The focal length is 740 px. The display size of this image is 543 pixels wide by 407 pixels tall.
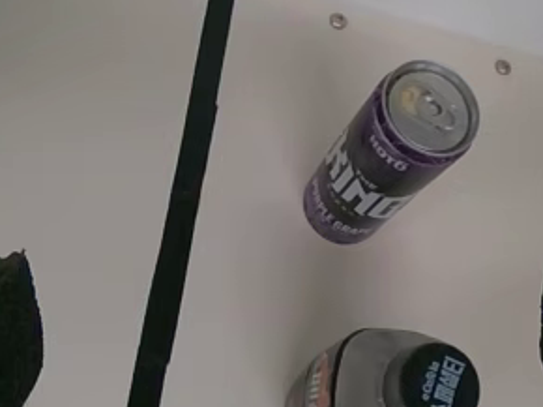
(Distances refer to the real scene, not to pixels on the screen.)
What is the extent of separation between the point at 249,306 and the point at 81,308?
102mm

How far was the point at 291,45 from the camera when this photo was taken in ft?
1.793

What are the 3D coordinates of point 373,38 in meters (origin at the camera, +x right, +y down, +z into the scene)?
(0.079, -0.127, 0.565)

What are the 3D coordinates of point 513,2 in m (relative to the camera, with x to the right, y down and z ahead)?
(0.183, -0.151, 0.542)

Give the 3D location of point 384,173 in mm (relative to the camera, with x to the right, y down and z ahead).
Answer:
(61, -16, 390)

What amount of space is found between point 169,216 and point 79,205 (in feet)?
0.182

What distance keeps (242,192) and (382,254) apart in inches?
4.14

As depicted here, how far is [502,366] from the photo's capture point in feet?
1.627

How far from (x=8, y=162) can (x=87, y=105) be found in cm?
6.2

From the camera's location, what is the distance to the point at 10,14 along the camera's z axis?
0.508 m

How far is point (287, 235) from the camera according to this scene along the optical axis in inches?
19.49

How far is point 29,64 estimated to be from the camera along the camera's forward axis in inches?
19.61

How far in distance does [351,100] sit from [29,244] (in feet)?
0.796

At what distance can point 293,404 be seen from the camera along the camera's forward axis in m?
0.432

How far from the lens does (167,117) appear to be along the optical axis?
50.6cm

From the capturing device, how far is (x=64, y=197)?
472mm

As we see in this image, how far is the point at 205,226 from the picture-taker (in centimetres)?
48.6
